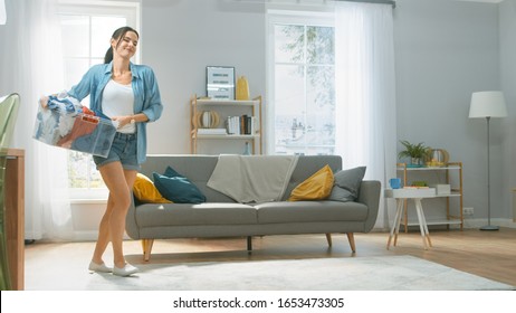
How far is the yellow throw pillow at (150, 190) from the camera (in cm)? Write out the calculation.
Opposite edges: (137, 173), (166, 203)
True span ≈ 31.2 cm
Apparent span = √((166 - 137)² + (203 - 173)²) = 42 px
Focal length ≈ 570 px
Distance from the camera = focal length × true span / apparent span = 570 × 31.2 / 42 = 423.4 cm
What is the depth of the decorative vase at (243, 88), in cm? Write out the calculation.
Opposite edges: (242, 75), (242, 100)
True span ≈ 26.0 cm
Apparent span = 100 - 75 = 25 px
Distance from the camera = focal length × true span / apparent span = 570 × 26.0 / 25 = 592.8 cm
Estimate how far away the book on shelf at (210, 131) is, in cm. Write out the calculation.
Opposite edges: (197, 131), (226, 131)
True span ≈ 29.6 cm
Apparent span = 226 - 197 = 29 px
Distance from the camera = focal length × true span / apparent span = 570 × 29.6 / 29 = 581.8 cm
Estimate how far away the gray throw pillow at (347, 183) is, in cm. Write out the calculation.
Opposite edges: (328, 199), (366, 166)
True span ≈ 40.5 cm
Apparent span = √((366 - 328)² + (199 - 166)²) = 50 px
Distance from the camera = focal length × true span / apparent span = 570 × 40.5 / 50 = 461.7 cm
